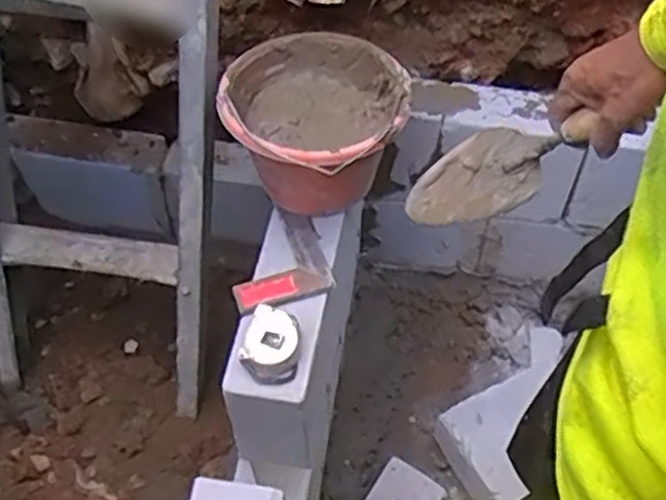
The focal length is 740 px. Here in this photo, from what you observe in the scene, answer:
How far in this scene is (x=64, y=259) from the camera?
1.213m

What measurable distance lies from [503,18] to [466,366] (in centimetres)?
62.5

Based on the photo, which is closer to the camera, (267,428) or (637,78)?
(637,78)

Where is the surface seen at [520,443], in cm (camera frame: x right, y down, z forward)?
(19.8, 20.4, 79.1)

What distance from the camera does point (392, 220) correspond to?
1369mm

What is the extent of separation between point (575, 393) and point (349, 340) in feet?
3.112

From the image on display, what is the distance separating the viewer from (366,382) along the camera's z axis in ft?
4.458

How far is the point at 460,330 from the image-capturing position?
1.431 metres

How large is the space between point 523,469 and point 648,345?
489 mm

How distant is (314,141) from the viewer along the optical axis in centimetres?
100.6

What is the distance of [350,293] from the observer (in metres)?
1.390

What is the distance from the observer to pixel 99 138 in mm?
1452

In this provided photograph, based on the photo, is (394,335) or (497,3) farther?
(394,335)

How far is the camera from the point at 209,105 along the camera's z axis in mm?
1046

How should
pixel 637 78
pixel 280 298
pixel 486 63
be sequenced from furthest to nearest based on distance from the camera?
pixel 486 63 → pixel 280 298 → pixel 637 78

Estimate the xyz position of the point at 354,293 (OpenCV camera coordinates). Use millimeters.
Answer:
(42, 83, 1428)

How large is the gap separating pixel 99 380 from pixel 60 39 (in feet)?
2.093

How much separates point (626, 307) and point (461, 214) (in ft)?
1.177

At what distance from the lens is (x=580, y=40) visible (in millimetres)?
1180

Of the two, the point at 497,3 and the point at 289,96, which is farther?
the point at 497,3

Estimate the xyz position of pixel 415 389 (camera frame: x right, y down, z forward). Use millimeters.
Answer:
(151, 254, 1364)

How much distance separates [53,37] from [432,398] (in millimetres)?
952

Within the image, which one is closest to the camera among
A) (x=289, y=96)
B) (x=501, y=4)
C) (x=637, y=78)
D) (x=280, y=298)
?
(x=637, y=78)
